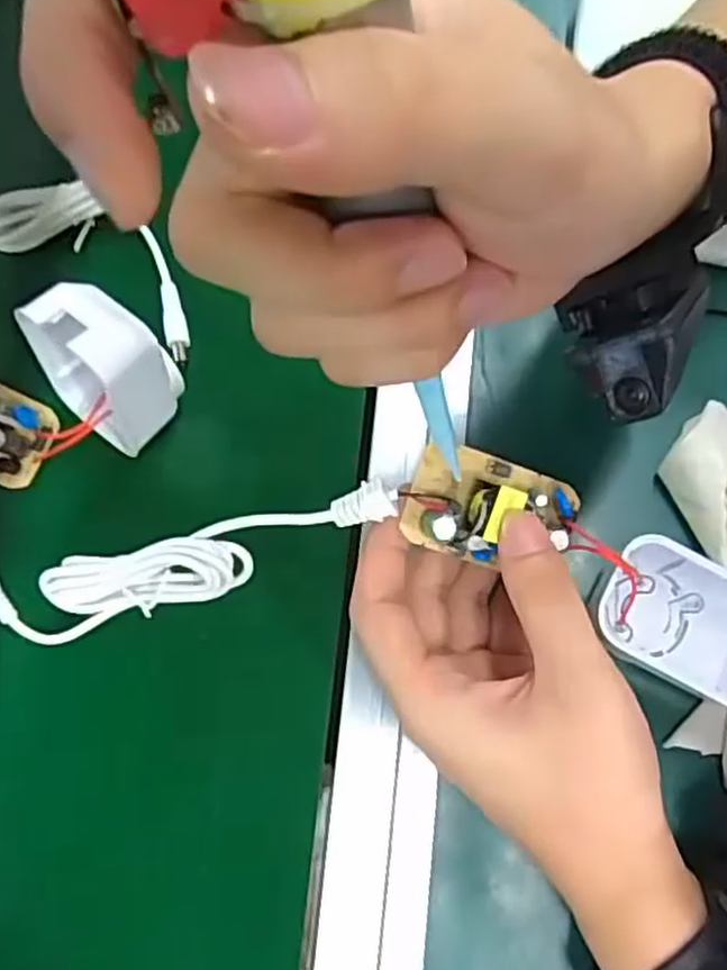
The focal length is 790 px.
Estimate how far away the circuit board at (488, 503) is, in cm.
27.2
